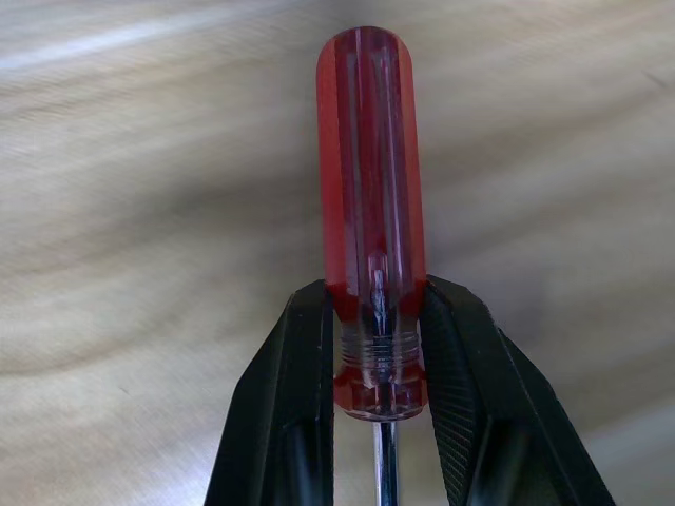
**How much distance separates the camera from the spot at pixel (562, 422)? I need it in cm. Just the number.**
6.1

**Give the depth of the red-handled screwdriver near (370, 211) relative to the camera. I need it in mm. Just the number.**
89

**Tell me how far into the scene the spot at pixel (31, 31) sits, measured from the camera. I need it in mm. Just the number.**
109

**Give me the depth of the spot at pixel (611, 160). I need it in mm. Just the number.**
116

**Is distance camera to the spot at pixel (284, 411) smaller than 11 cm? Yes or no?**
Yes.

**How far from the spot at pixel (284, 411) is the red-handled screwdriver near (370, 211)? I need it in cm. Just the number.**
4.5

